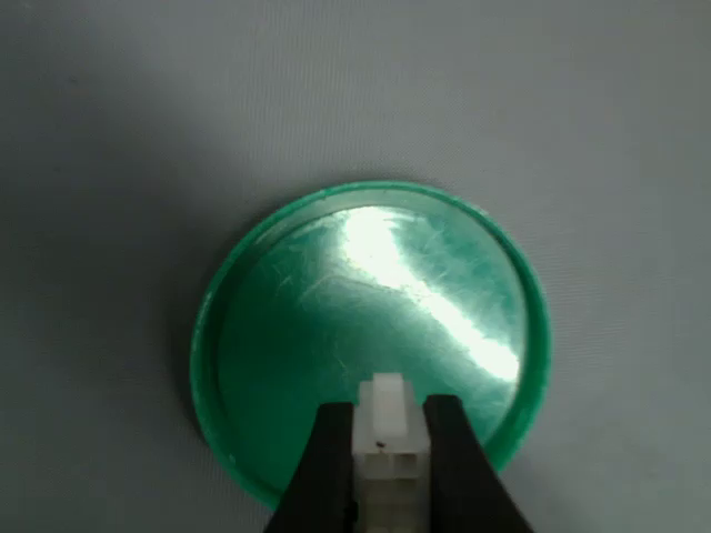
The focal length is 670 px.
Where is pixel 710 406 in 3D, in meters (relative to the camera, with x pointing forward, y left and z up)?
(0.184, -0.096, -0.038)

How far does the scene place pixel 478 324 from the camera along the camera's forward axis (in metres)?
0.164

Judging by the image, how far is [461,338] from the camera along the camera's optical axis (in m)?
0.165

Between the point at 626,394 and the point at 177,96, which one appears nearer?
the point at 177,96

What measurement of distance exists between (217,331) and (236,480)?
1.47 inches

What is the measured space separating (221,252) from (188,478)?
0.188 ft

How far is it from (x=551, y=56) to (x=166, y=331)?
4.35 inches

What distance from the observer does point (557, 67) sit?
0.159m

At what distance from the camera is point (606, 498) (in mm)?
186

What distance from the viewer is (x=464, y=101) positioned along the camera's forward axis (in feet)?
0.517

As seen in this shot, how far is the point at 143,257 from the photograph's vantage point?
15.4cm

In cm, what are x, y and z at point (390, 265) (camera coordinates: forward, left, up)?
(15.8, -0.8, 0.0)

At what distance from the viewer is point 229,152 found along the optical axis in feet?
0.502

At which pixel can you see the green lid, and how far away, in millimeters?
(332, 322), 160 millimeters

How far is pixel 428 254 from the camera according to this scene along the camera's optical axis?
6.26 inches

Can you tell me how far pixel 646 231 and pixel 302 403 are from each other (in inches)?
3.77

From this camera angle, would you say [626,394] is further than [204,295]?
Yes

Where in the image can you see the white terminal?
[387,426]
